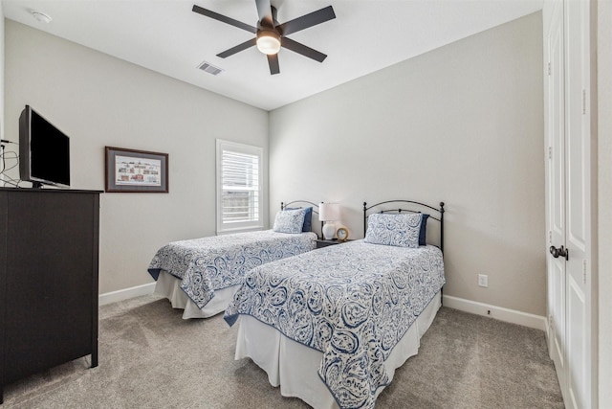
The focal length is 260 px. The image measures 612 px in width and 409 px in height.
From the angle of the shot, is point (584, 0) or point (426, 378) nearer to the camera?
point (584, 0)

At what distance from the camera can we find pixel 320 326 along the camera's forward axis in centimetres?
145

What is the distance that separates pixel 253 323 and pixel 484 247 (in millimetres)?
2386

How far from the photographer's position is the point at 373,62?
328 cm

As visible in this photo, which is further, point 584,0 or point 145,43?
point 145,43

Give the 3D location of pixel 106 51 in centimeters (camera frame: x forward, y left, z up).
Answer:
(304, 230, 177)

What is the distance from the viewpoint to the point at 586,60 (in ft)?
3.27

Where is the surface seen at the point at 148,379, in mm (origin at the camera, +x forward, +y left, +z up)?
(1784, 1067, -1187)

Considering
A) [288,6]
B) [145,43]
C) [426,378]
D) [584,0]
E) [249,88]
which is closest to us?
[584,0]

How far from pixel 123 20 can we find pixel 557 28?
11.4 feet

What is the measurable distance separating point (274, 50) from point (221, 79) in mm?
1672

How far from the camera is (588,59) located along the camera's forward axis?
966 millimetres

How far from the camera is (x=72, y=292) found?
71.7 inches

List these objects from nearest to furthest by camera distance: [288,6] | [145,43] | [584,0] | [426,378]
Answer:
1. [584,0]
2. [426,378]
3. [288,6]
4. [145,43]

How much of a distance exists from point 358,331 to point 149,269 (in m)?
2.67

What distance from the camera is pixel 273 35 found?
228 cm

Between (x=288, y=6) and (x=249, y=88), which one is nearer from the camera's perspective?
(x=288, y=6)

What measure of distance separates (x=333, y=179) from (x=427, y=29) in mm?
2107

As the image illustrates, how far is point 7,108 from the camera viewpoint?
2.50 metres

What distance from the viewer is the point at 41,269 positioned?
5.53ft

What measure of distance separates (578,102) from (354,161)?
8.68 ft

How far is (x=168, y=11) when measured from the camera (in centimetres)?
238

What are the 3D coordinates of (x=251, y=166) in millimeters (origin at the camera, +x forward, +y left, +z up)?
(4773, 980, 694)
